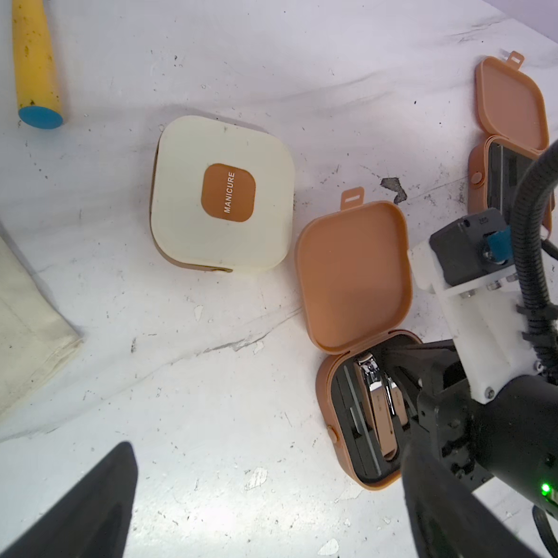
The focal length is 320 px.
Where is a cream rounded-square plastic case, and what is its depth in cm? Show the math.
Position in the image: (222, 186)
Endpoints: (217, 269), (229, 124)
Size in the image = √((229 − 217)² + (269 − 124)²) = 145 px
True size ≈ 10.8 cm
Distance from the camera = focal length × true size / size in the image = 320 × 10.8 / 145 = 23.8 cm
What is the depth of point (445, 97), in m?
0.371
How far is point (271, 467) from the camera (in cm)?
25.5
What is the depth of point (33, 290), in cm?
21.3
